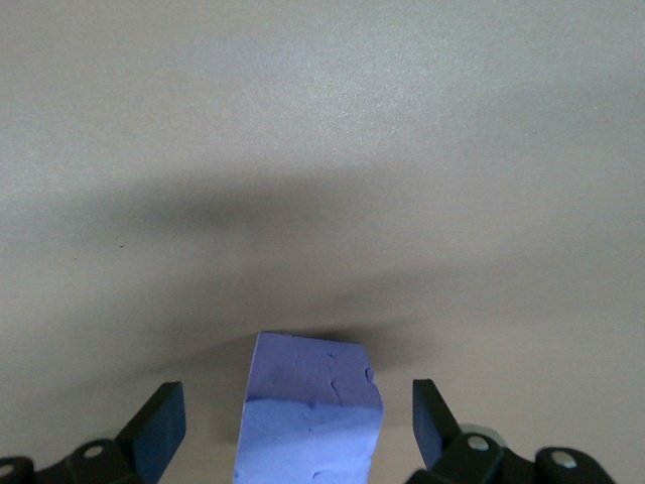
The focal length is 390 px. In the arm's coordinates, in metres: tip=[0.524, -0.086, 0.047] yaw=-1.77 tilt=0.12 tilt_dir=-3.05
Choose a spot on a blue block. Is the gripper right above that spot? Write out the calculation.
Blue block: at (312, 417)
Going straight down, the gripper lands at: (301, 331)
Gap right in the picture ≈ 0.006 m
Gap up in the picture ≈ -0.016 m
Picture right, in the arm's axes = (cos(yaw), sin(yaw)) = (cos(-1.77), sin(-1.77)) = (-0.198, -0.980)
Picture up, in the arm's axes = (-sin(yaw), cos(yaw)) = (0.980, -0.198)
Move = gap right * picture right + gap up * picture up = 0.006 * (-0.198, -0.980) + (-0.016) * (0.980, -0.198) = (-0.017, -0.003) m
Goal = tip + move = (0.524, -0.086) + (-0.017, -0.003) = (0.507, -0.089) m
Length of the move = sqrt((-0.017)^2 + (-0.003)^2) = 0.017 m
Lined up (within 0.02 m)? 0.017 < 0.02, so yes
